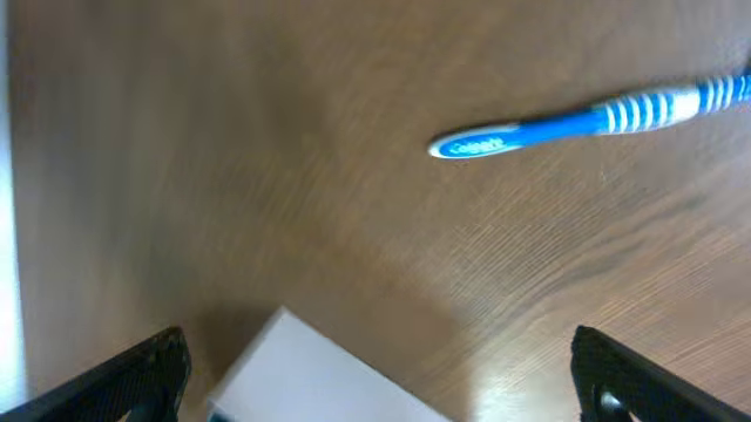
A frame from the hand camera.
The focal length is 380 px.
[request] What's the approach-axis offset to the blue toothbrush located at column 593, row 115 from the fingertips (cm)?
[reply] Approx. 10.7 centimeters.
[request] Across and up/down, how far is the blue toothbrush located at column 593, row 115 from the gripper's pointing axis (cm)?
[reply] Right by 10.2 centimeters and up by 3.8 centimeters.
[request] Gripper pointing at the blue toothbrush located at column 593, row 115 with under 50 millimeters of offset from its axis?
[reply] No.
